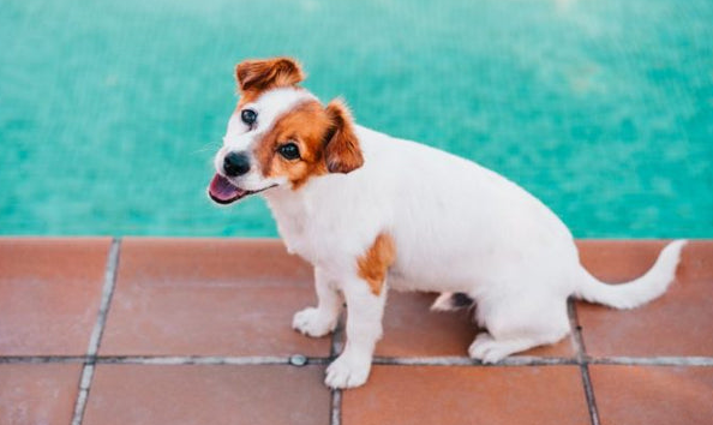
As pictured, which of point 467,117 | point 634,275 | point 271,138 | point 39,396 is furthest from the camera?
point 467,117

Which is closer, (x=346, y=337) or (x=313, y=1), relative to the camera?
(x=346, y=337)

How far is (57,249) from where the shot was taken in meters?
3.08

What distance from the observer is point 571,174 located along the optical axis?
4.20m

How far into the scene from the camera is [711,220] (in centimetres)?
409

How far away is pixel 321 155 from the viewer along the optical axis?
2.23m

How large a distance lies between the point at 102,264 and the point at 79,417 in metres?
0.66

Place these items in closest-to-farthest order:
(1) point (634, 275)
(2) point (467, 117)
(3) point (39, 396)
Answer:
(3) point (39, 396) → (1) point (634, 275) → (2) point (467, 117)

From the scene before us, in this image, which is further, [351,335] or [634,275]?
[634,275]

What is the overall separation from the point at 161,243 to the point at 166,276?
0.53 feet

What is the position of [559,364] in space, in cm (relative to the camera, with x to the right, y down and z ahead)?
(70, 53, 278)

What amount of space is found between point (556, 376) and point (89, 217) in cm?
245

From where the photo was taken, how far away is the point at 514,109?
447cm

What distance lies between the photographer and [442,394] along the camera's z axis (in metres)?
2.69

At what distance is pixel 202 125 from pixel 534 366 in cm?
238

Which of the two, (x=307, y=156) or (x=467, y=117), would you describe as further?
(x=467, y=117)

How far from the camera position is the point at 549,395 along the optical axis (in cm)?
269

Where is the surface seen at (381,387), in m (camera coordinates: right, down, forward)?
(0.08, 0.59, 2.72)

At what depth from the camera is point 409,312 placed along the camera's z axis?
117 inches

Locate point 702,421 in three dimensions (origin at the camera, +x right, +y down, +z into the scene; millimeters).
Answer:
(1128, 682, 2615)

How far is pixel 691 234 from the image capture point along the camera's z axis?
4.04 metres

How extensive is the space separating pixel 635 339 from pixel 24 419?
2084 mm

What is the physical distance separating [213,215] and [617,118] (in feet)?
7.39
